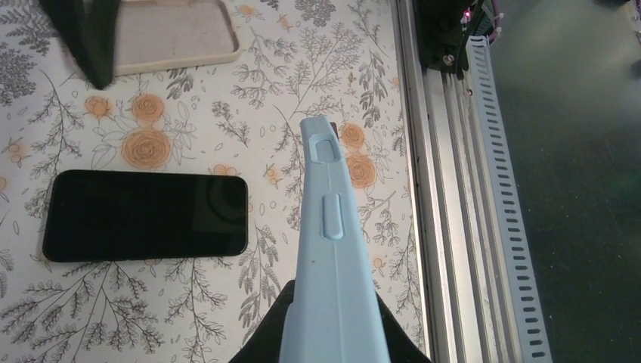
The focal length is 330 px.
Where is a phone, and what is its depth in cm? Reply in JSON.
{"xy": [123, 215], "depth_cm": 25.8}
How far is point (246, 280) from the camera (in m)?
0.279
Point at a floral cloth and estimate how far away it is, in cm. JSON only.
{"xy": [201, 120], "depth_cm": 31.0}
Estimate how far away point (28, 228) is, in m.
0.242
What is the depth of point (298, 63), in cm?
36.5
